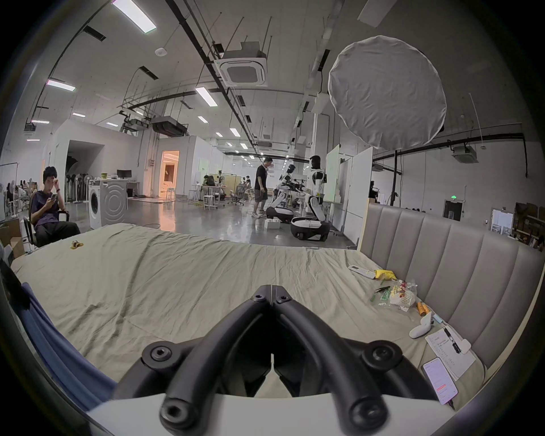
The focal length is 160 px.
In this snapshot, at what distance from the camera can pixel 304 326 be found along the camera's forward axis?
0.064 m

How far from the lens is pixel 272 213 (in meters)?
3.988

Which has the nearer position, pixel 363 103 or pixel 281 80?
pixel 363 103

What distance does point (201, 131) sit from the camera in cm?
668.8

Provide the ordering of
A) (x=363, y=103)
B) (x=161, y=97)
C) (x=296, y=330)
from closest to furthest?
(x=296, y=330) < (x=363, y=103) < (x=161, y=97)

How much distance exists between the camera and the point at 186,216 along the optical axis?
3.814m

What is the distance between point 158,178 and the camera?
6071 mm

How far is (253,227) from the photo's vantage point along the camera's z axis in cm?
347.3

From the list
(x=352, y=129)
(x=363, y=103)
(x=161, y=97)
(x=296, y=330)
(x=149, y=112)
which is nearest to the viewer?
(x=296, y=330)

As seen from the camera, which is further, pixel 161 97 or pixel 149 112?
pixel 149 112

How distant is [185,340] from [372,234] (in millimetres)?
1047

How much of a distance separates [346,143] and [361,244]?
645.6 cm

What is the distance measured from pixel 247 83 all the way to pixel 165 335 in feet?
13.799

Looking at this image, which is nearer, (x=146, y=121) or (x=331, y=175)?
(x=331, y=175)

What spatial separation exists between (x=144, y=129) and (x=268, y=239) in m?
7.820

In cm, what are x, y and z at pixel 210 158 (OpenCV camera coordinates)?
(-294.9, -283.5, 698.5)

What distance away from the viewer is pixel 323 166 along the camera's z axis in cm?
558.4

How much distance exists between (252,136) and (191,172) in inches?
136.70

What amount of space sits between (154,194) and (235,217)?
4995mm

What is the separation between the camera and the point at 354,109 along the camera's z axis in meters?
0.870

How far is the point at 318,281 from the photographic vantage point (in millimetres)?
630

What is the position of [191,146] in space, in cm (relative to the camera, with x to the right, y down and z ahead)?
(-359.1, -317.2, 609.5)

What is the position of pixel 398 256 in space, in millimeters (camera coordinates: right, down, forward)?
(621, 187, 621)
